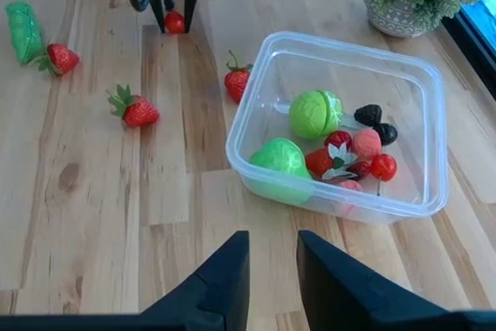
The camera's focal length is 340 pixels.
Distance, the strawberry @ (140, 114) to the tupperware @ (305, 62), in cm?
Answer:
Approximately 18.1 cm.
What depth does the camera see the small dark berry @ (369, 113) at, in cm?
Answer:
Approximately 33.6 cm.
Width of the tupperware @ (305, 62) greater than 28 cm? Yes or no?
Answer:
No.
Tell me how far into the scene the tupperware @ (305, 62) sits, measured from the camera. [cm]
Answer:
Approximately 36.0 cm.
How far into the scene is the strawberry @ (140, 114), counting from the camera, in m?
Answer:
Approximately 0.329 m.
